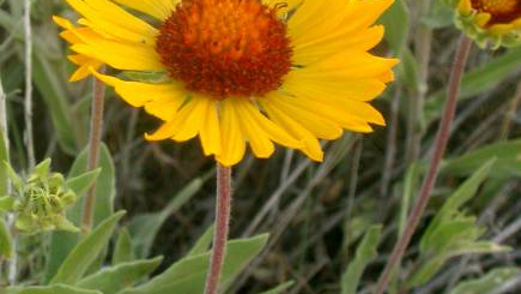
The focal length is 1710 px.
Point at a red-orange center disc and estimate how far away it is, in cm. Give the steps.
Location: (224, 45)
Edge pixels: (158, 31), (290, 58)
Size in the image = √((290 - 158)² + (58 - 31)²) = 135 px
True size ≈ 3.0 cm
Distance from the camera = focal length × true size / size in the image = 1710 × 3.0 / 135 = 38.0 cm
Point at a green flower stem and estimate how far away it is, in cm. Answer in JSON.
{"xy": [417, 207], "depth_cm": 45.8}
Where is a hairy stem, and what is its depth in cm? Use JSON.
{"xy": [95, 83], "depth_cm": 40.8}
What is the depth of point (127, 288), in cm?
42.7
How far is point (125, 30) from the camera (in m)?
0.38
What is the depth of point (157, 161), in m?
0.58
